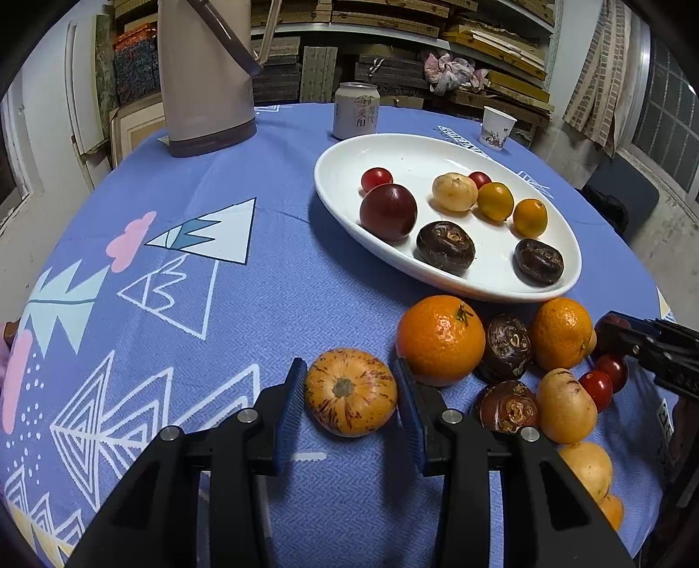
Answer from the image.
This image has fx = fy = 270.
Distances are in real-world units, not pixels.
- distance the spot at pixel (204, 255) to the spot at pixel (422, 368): 7 in
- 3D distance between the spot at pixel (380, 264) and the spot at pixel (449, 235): 2 in
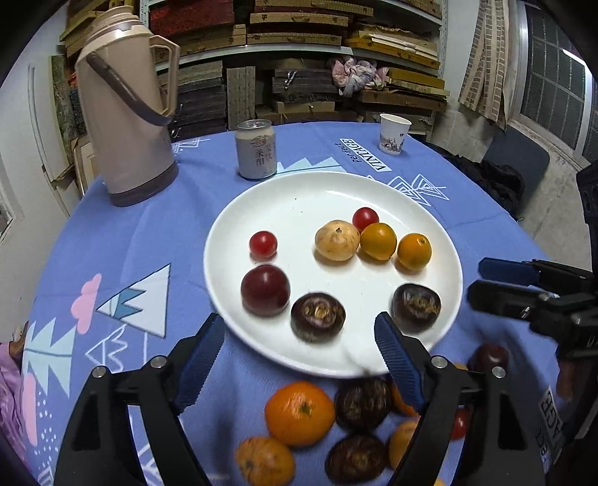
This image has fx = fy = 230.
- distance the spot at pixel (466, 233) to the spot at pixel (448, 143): 62 in
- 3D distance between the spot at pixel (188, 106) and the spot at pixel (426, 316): 55 in
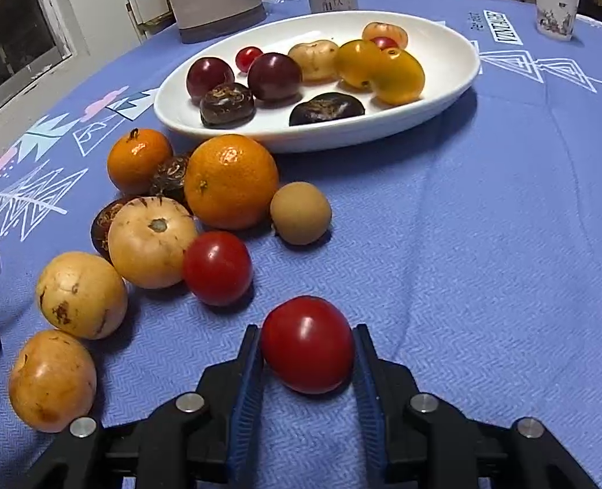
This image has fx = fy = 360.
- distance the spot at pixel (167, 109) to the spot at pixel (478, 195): 9 in
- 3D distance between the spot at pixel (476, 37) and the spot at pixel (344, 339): 16 in
